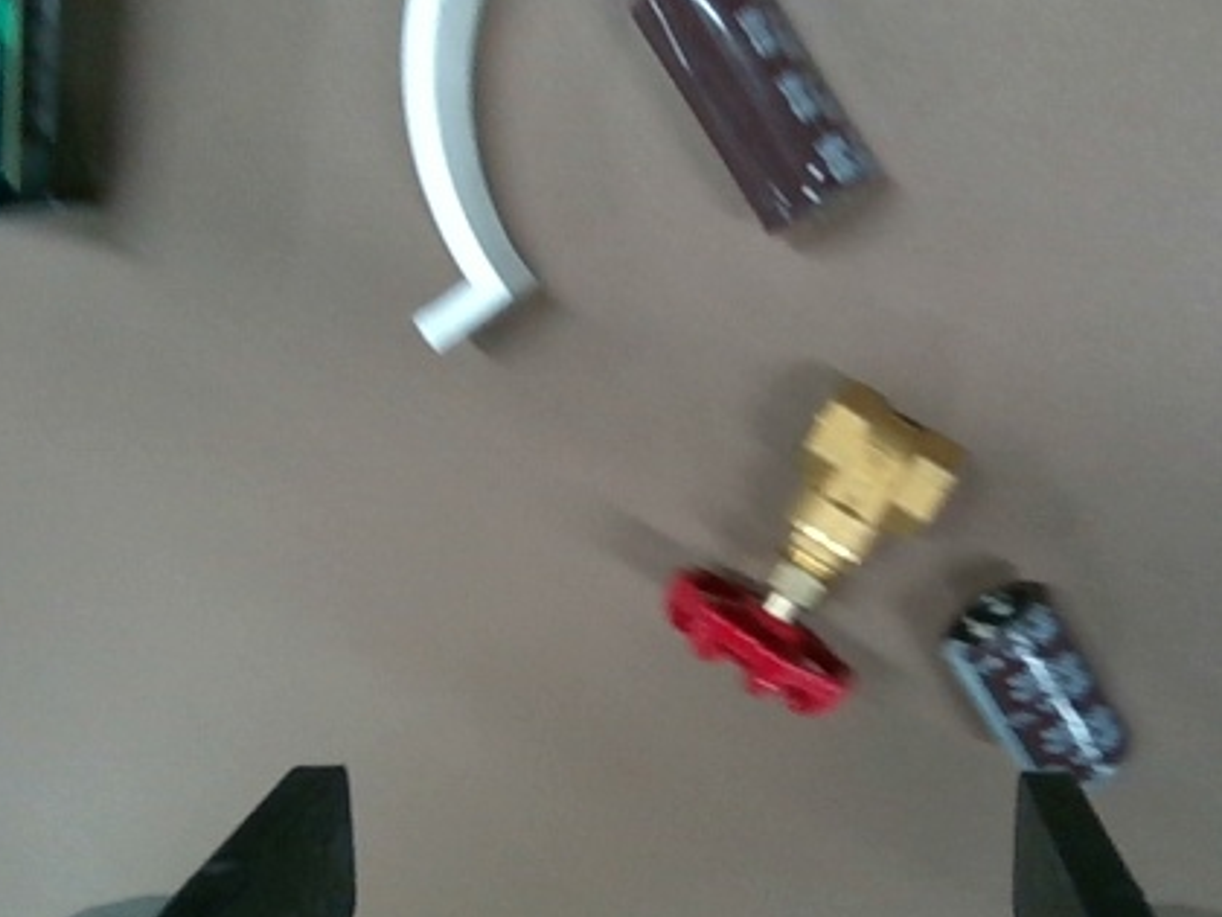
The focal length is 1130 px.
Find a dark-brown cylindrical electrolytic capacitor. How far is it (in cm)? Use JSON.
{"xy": [723, 36], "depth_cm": 24.7}
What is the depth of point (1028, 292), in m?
0.278
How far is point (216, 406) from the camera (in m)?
0.315
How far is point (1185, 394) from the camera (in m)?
0.279
